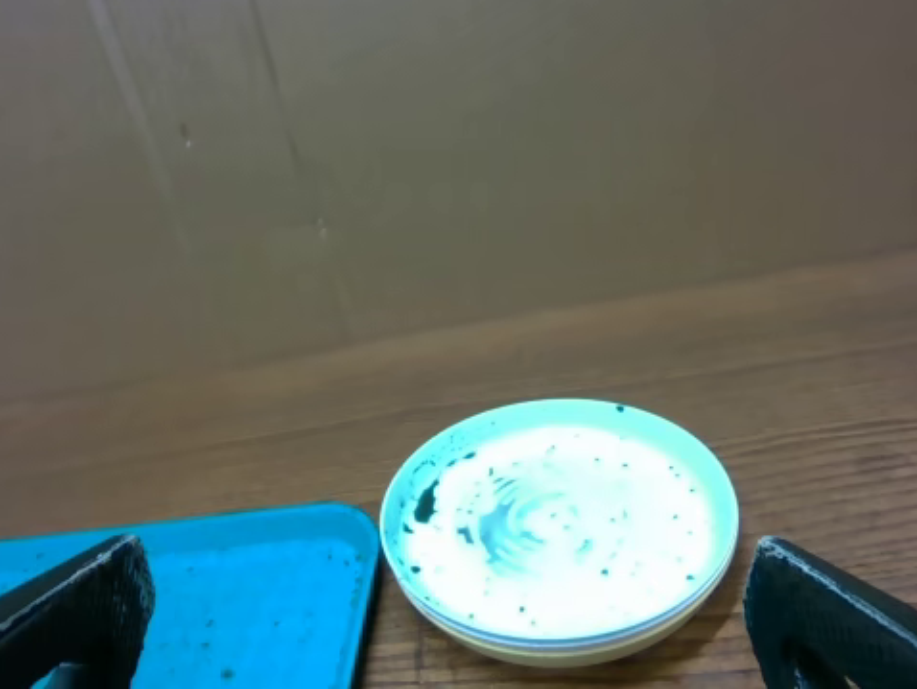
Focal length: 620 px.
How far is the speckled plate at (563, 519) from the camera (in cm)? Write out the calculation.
Physical span ≈ 18.0 cm
Edge pixels: (382, 524), (737, 524)
Apparent span = 737 - 382 = 355 px
Depth = focal length · physical span / apparent span = 620 · 18.0 / 355 = 31.4 cm
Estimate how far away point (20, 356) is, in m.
0.684
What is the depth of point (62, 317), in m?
0.660
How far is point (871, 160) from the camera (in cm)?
54.8
